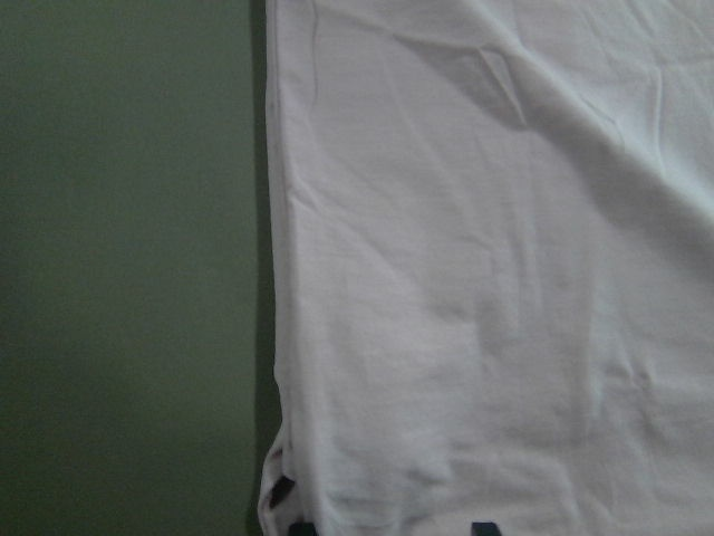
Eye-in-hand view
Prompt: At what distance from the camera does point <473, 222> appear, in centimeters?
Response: 19.6

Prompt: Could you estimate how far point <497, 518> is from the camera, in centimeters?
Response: 17.4

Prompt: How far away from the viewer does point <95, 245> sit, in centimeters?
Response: 17.1

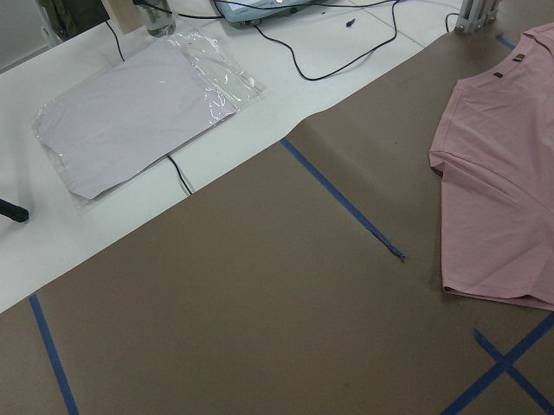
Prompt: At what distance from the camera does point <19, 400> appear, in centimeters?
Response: 45.6

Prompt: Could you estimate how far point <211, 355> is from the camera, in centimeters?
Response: 45.6

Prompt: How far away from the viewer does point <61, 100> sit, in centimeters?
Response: 85.9

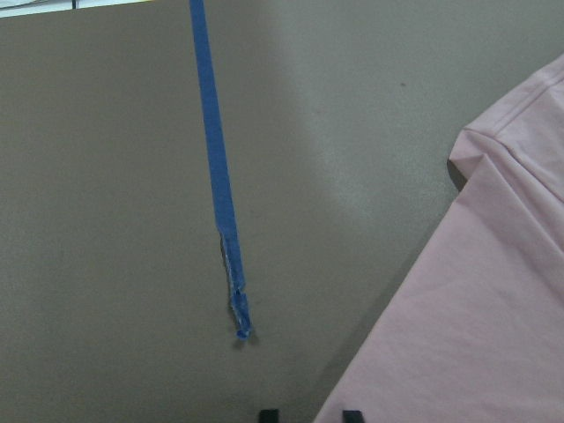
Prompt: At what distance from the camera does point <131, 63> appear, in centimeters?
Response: 26.8

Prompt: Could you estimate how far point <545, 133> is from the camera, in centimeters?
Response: 23.7

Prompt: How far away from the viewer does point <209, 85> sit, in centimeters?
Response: 25.7

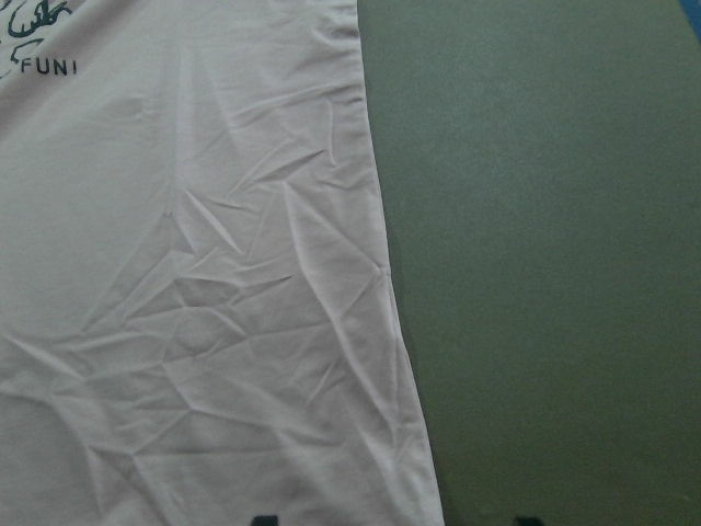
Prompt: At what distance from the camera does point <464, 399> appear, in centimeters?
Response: 21.6

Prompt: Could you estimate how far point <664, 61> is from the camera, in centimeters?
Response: 26.7

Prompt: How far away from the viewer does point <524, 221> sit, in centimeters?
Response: 24.4

